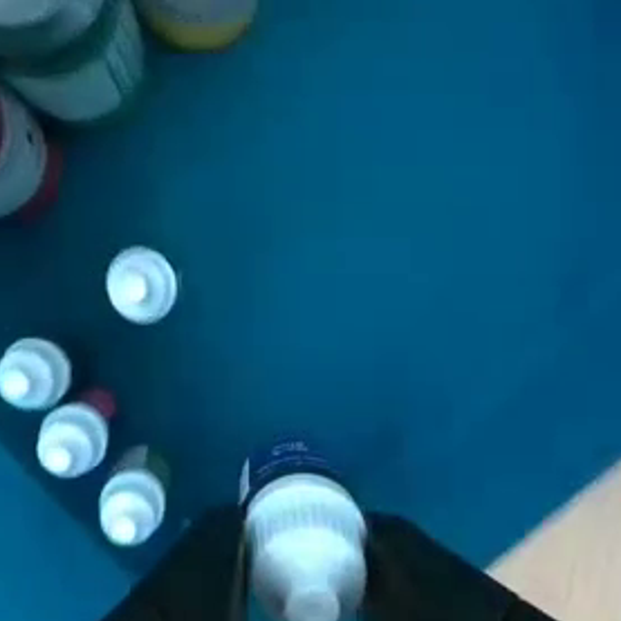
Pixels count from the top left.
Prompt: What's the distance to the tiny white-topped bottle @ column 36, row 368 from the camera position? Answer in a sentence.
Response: The z-distance from the camera to the tiny white-topped bottle @ column 36, row 368 is 7.0 in.

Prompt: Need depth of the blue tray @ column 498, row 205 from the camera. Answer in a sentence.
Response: From the viewpoint of this photo, the blue tray @ column 498, row 205 is 8.5 in away.

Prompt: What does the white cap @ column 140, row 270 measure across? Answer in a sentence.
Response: The physical width of the white cap @ column 140, row 270 comes out to 0.7 in.

